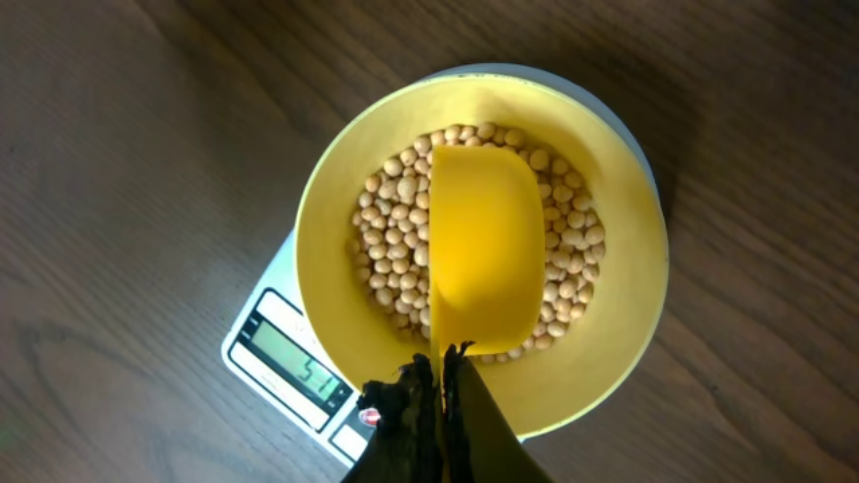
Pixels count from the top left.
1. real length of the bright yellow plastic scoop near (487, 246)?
5.8 cm
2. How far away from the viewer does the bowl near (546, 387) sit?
15.6 cm
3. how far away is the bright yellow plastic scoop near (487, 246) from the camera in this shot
11.5 cm
